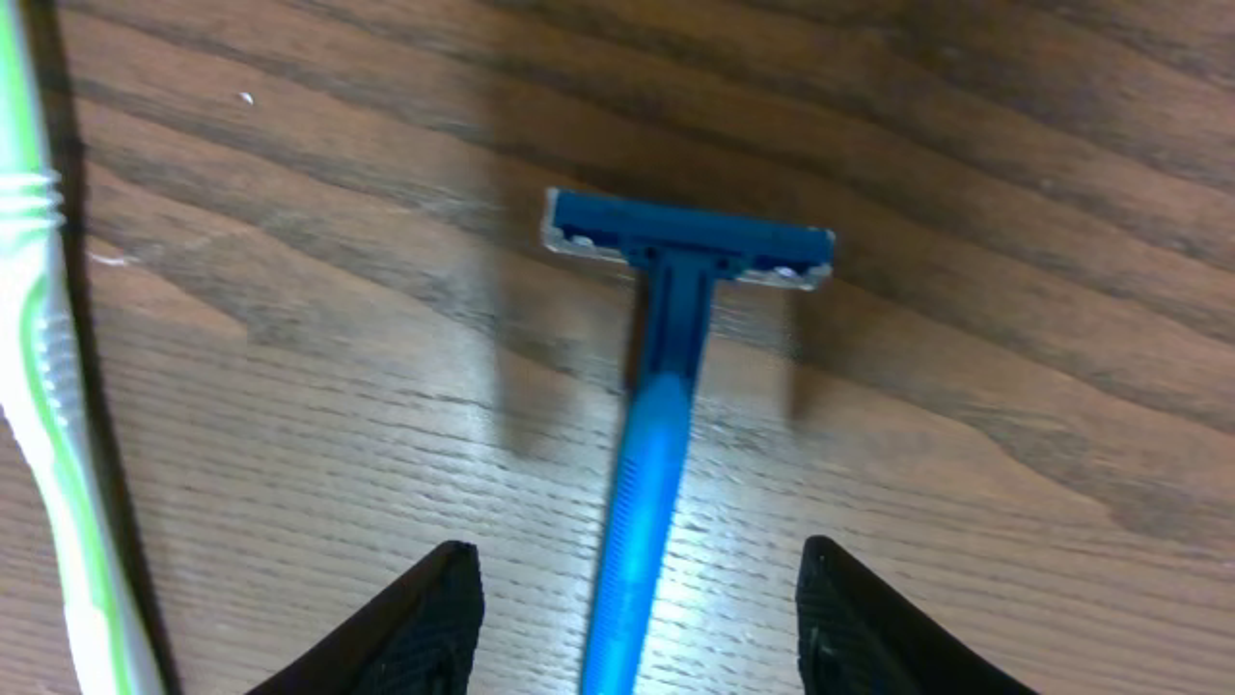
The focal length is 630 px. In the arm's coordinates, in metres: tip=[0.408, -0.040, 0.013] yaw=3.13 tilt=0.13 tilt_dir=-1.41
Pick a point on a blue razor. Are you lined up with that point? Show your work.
Blue razor: pixel (691, 248)
Where the gripper would land: (617, 542)
Gap right in the image ≈ 0.010 m
Gap up in the image ≈ 0.048 m
Image right, in the arm's axes = (cos(yaw), sin(yaw)) = (cos(3.13), sin(3.13)) = (-1.000, 0.012)
Image up, in the arm's axes = (-sin(yaw), cos(yaw)) = (-0.012, -1.000)
Move = gap right × image right + gap up × image up = 0.010 × (-1.000, 0.012) + 0.048 × (-0.012, -1.000) = (-0.011, -0.048) m
Goal = tip + move = (0.408, -0.040) + (-0.011, -0.048) = (0.397, -0.088) m
Distance to move = √((-0.011)² + (-0.048)²) = 0.049 m
Lined up (within 0.02 m)? 0.049 ≥ 0.02, so no
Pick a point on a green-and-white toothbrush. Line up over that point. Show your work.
Green-and-white toothbrush: pixel (41, 360)
Where the gripper would land: (617, 542)
Gap right in the image ≈ -0.097 m
Gap up in the image ≈ 0.027 m
Image right, in the arm's axes = (cos(yaw), sin(yaw)) = (cos(3.13), sin(3.13)) = (-1.000, 0.012)
Image up, in the arm's axes = (-sin(yaw), cos(yaw)) = (-0.012, -1.000)
Move = gap right × image right + gap up × image up = -0.097 × (-1.000, 0.012) + 0.027 × (-0.012, -1.000) = (0.097, -0.028) m
Goal = tip + move = (0.408, -0.040) + (0.097, -0.028) = (0.505, -0.068) m
Distance to move = √(0.097² + (-0.028)²) = 0.101 m
Lined up before moving (within 0.02 m)? 0.101 ≥ 0.02, so no
